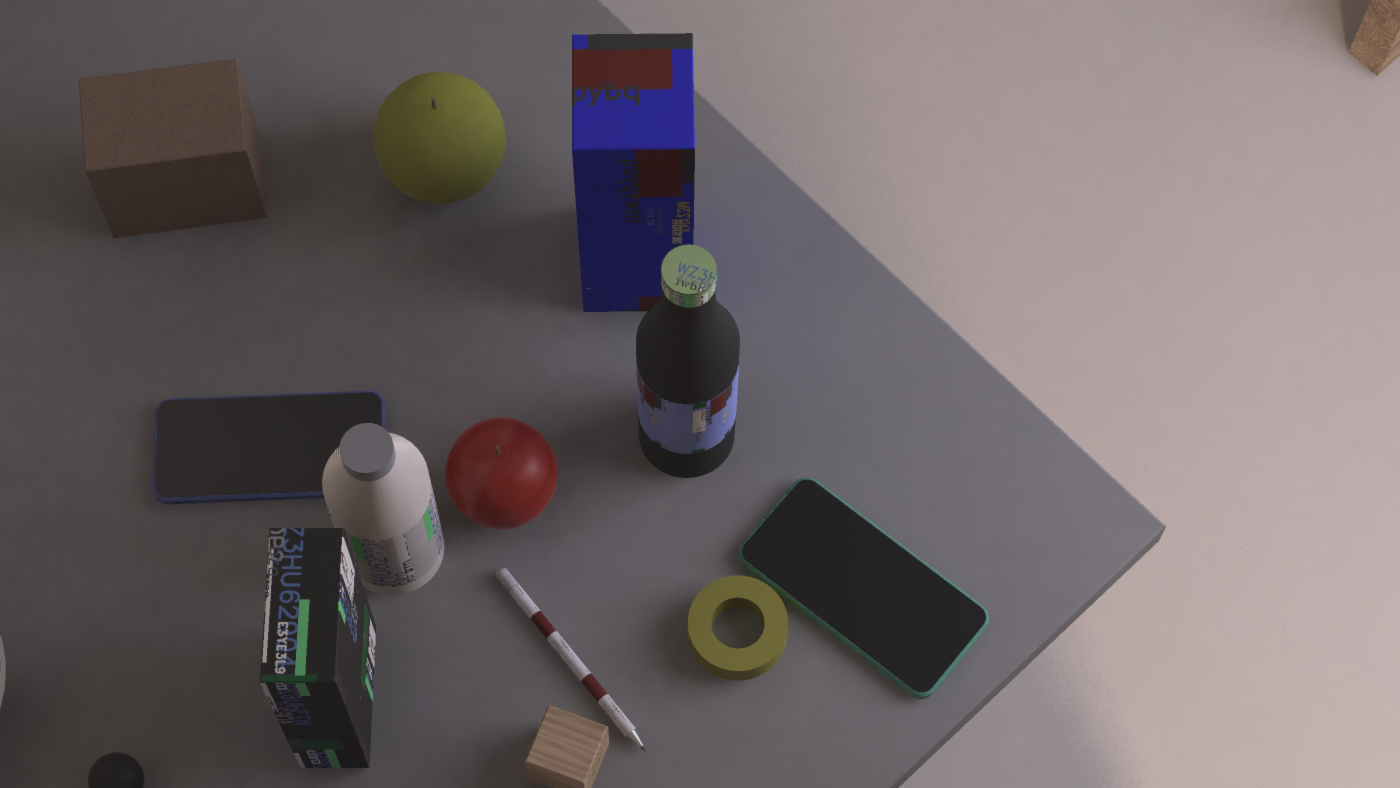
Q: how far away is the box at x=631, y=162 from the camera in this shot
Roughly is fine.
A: 149 centimetres
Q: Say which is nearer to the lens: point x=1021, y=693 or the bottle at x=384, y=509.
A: the bottle at x=384, y=509
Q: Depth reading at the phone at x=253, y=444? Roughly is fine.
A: 162 centimetres
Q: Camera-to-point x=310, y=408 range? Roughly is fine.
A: 163 centimetres
